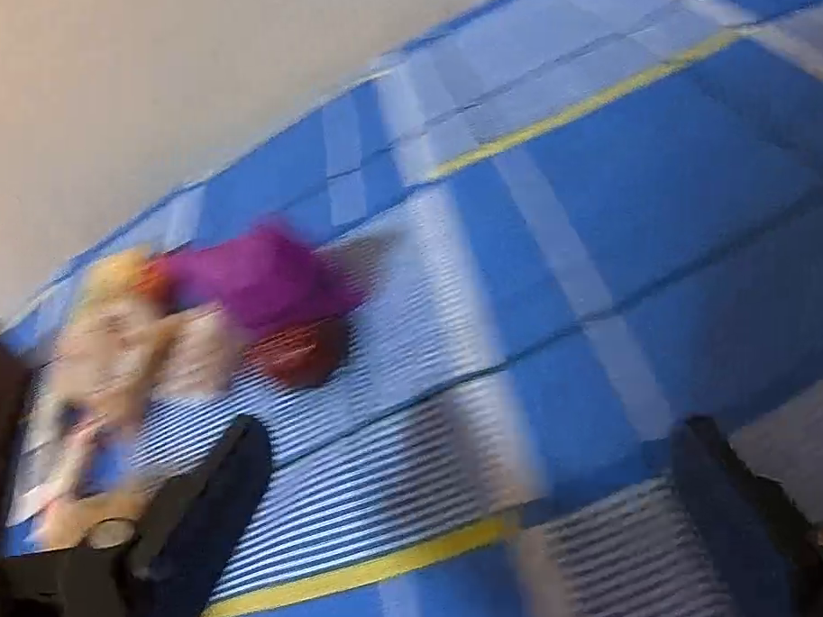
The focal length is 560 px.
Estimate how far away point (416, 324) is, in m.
0.18
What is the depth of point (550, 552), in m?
0.11
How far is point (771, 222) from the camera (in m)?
0.14
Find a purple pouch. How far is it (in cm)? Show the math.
Position in the image: (269, 281)
Opposite edges: (245, 233), (280, 330)
Size in the image = √((280 - 245)² + (330 - 233)²) = 103 px
Physical size ≈ 3.4 cm
Depth = focal length × physical size / size in the image = 560 × 3.4 / 103 = 18.5 cm
